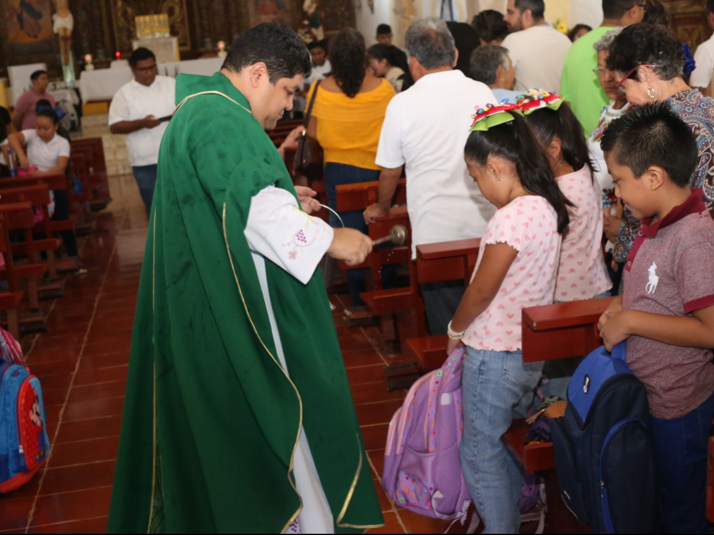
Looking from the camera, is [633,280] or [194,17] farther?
[194,17]

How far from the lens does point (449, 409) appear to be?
2.41 metres

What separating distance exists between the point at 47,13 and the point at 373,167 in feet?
45.9

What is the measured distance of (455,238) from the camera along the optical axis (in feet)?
11.4

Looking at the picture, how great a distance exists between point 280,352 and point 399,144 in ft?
5.30

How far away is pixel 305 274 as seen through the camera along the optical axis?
1.93 meters

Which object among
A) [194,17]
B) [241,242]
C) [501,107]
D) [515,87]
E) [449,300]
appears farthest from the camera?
[194,17]

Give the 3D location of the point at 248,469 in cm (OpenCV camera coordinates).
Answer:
(-26, 49, 202)

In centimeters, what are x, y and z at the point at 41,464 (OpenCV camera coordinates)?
(-128, 80, 339)

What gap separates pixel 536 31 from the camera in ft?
16.1

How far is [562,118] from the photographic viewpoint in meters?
2.58

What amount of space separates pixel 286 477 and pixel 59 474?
5.55 feet

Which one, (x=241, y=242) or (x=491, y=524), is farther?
(x=491, y=524)

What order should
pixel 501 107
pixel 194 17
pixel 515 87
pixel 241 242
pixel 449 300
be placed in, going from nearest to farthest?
1. pixel 241 242
2. pixel 501 107
3. pixel 449 300
4. pixel 515 87
5. pixel 194 17

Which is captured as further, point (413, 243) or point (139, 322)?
point (413, 243)

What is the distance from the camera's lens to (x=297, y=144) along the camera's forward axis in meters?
5.03

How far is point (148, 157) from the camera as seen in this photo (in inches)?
232

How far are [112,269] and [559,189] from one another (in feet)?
16.5

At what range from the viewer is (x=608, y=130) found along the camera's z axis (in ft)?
6.89

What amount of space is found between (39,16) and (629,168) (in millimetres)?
16523

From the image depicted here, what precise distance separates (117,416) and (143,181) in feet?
8.15

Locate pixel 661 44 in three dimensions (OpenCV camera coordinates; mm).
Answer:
(943, -691, 2603)

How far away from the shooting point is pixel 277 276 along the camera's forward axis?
204cm
